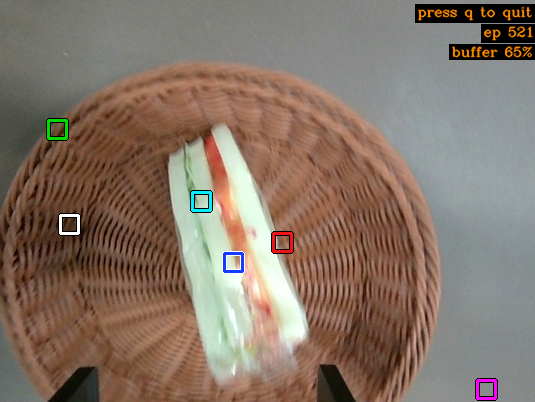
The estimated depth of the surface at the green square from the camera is 23.0 cm.
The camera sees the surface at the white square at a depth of 27.6 cm.
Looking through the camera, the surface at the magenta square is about 32.4 cm away.
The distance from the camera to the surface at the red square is 28.0 cm.
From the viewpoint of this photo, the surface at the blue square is 19.1 cm away.
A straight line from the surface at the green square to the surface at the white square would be 7.8 cm long.
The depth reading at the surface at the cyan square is 21.7 cm.
